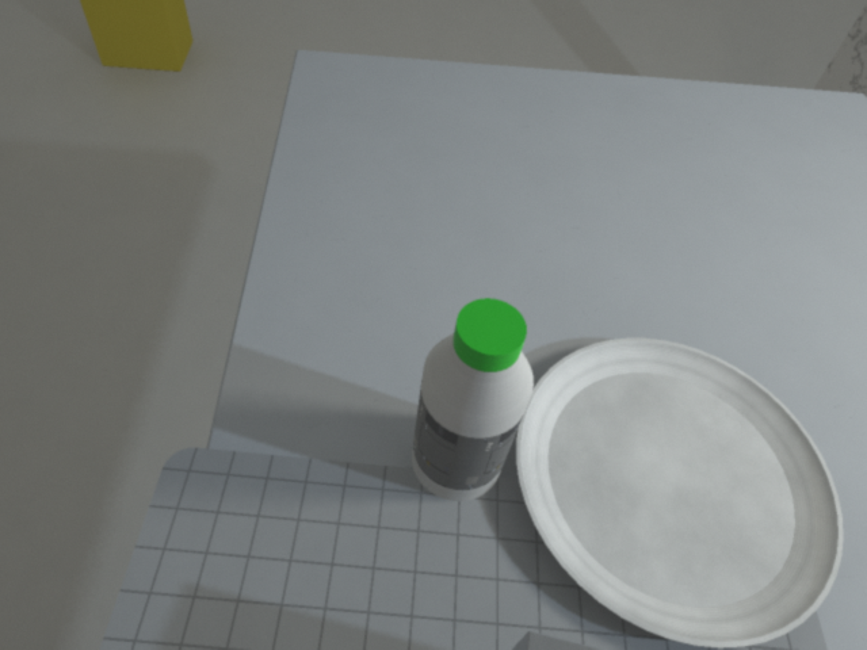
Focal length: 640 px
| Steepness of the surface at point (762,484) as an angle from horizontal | 0 deg |
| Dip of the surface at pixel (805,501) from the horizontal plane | 26 deg |
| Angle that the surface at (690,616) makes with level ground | 26 deg |
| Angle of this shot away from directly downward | 38 deg |
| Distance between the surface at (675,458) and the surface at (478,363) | 178 millimetres |
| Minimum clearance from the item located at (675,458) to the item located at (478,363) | 6 millimetres |
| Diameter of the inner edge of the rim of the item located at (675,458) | 178 millimetres |
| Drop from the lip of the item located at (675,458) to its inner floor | 10 millimetres |
